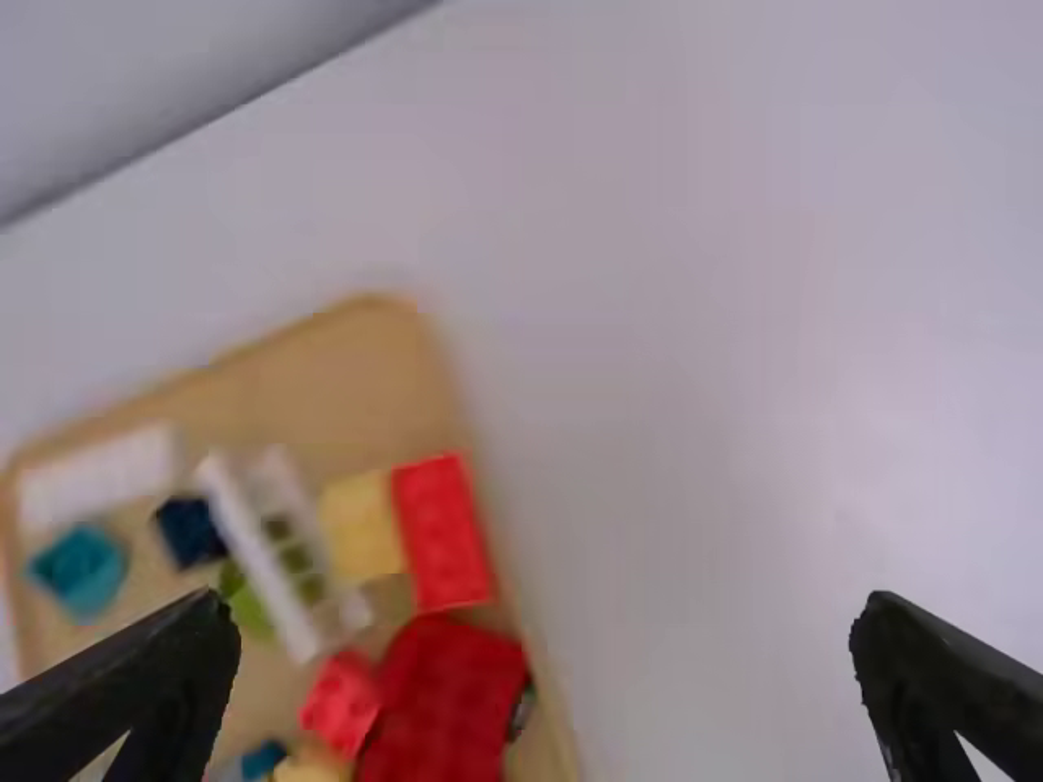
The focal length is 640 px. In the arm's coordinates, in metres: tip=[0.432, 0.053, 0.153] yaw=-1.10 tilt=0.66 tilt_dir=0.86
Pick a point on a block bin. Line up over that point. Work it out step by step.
Block bin: at (367, 383)
Going straight down, the gripper lands at: (658, 541)
Error right in the image ~ -0.133 m
Error up in the image ~ 0.072 m
Image right, in the arm's axes = (cos(yaw), sin(yaw)) = (cos(-1.10), sin(-1.10)) = (0.454, -0.891)
Image up, in the arm's axes = (-sin(yaw), cos(yaw)) = (0.891, 0.454)
Move = error right * image right + error up * image up = -0.133 * (0.454, -0.891) + 0.072 * (0.891, 0.454) = (0.004, 0.151) m
New position = tip + move = (0.432, 0.053) + (0.004, 0.151) = (0.436, 0.204) m
Distance to move = sqrt(0.004**2 + 0.151**2) = 0.151 m
Already lined up (within 0.02 m)? 0.151 >= 0.02, so no
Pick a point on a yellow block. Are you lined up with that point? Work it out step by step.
Yellow block: at (362, 525)
Going straight down, the gripper lands at: (658, 541)
Error right in the image ~ -0.124 m
Error up in the image ~ 0.007 m
Image right, in the arm's axes = (cos(yaw), sin(yaw)) = (cos(-1.10), sin(-1.10)) = (0.454, -0.891)
Image up, in the arm's axes = (-sin(yaw), cos(yaw)) = (0.891, 0.454)
Move = error right * image right + error up * image up = -0.124 * (0.454, -0.891) + 0.007 * (0.891, 0.454) = (-0.050, 0.114) m
New position = tip + move = (0.432, 0.053) + (-0.050, 0.114) = (0.382, 0.167) m
Distance to move = sqrt((-0.050)**2 + 0.114**2) = 0.124 m
Lined up (within 0.02 m)? 0.124 >= 0.02, so no
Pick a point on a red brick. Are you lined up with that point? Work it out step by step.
Red brick: at (442, 528)
Going straight down, the gripper lands at: (658, 541)
Error right in the image ~ -0.089 m
Error up in the image ~ 0.005 m
Image right, in the arm's axes = (cos(yaw), sin(yaw)) = (cos(-1.10), sin(-1.10)) = (0.454, -0.891)
Image up, in the arm's axes = (-sin(yaw), cos(yaw)) = (0.891, 0.454)
Move = error right * image right + error up * image up = -0.089 * (0.454, -0.891) + 0.005 * (0.891, 0.454) = (-0.036, 0.082) m
New position = tip + move = (0.432, 0.053) + (-0.036, 0.082) = (0.396, 0.135) m
Distance to move = sqrt((-0.036)**2 + 0.082**2) = 0.090 m
Lined up (within 0.02 m)? 0.090 >= 0.02, so no
